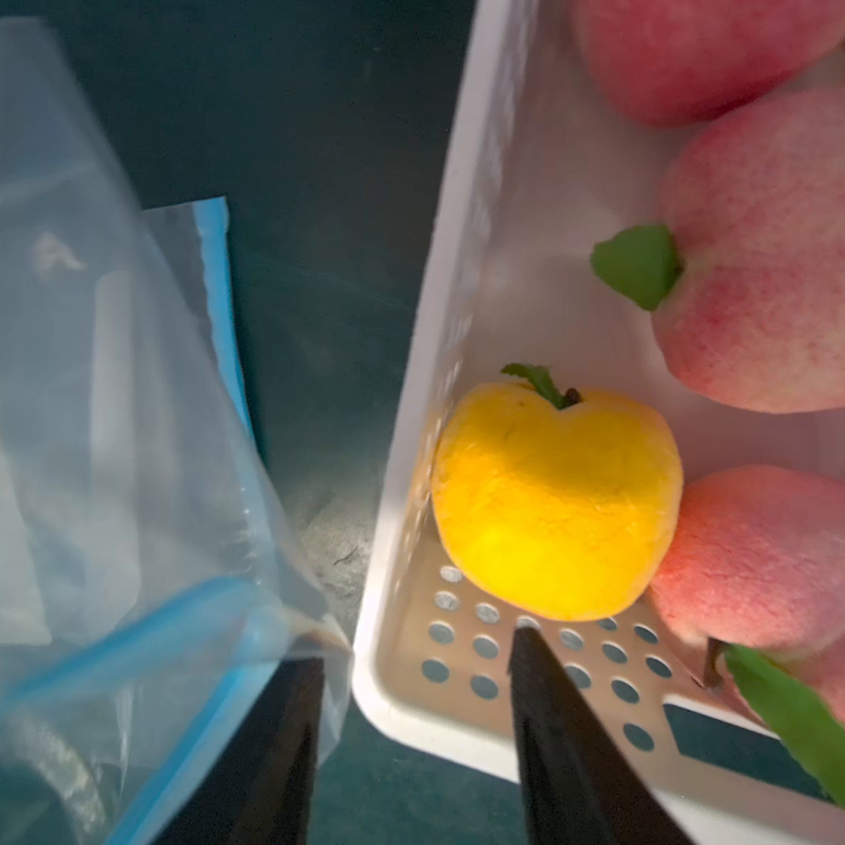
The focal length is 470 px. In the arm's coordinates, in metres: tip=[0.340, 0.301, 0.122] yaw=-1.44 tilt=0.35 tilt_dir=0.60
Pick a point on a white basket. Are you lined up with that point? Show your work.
White basket: at (514, 297)
Where the gripper would land: (438, 550)
Offset right in the picture ≈ 0.022 m
Offset up in the picture ≈ 0.073 m
Picture right, in the arm's axes = (cos(yaw), sin(yaw)) = (cos(-1.44), sin(-1.44)) = (0.130, -0.991)
Picture up, in the arm's axes = (-sin(yaw), cos(yaw)) = (0.991, 0.130)
Move = offset right × picture right + offset up × picture up = 0.022 × (0.130, -0.991) + 0.073 × (0.991, 0.130) = (0.075, -0.012) m
New position = tip + move = (0.340, 0.301) + (0.075, -0.012) = (0.415, 0.289) m
Length of the move = √(0.075² + (-0.012)²) = 0.076 m
Lined up (within 0.02 m)? 0.076 ≥ 0.02, so no
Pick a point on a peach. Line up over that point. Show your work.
Peach: at (683, 60)
Where the gripper would land: (438, 550)
Offset right in the picture ≈ 0.059 m
Offset up in the picture ≈ 0.126 m
Picture right, in the arm's axes = (cos(yaw), sin(yaw)) = (cos(-1.44), sin(-1.44)) = (0.130, -0.991)
Picture up, in the arm's axes = (-sin(yaw), cos(yaw)) = (0.991, 0.130)
Move = offset right × picture right + offset up × picture up = 0.059 × (0.130, -0.991) + 0.126 × (0.991, 0.130) = (0.133, -0.042) m
New position = tip + move = (0.340, 0.301) + (0.133, -0.042) = (0.473, 0.259) m
Length of the move = √(0.133² + (-0.042)²) = 0.139 m
Lined up already (within 0.02 m)? 0.139 ≥ 0.02, so no
